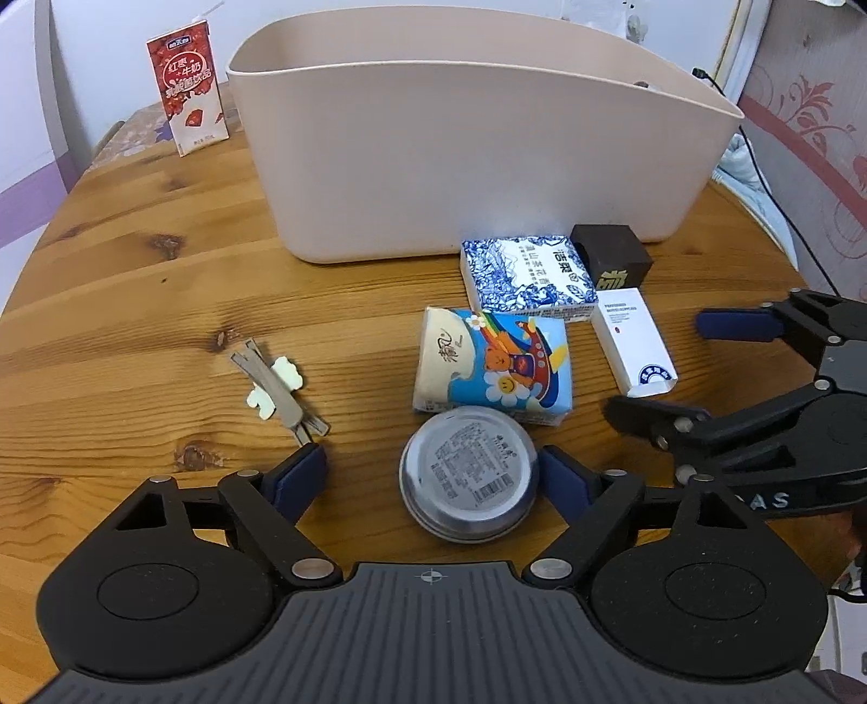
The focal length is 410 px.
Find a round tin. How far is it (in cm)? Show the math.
Location: (467, 475)
Edges: (399, 474), (537, 474)
Span in pixels = 537 - 399 = 138 px
True span ≈ 5.1 cm
Depth = focal length · true span / span in pixels = 410 · 5.1 / 138 = 15.2 cm
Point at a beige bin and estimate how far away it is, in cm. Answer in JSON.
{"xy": [413, 130], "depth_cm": 14.3}
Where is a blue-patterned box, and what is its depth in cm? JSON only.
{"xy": [516, 274], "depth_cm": 19.2}
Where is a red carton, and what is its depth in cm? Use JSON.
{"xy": [182, 59], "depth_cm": 22.5}
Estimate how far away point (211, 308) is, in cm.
19.9
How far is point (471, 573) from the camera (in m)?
0.06
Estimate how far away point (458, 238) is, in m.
0.20
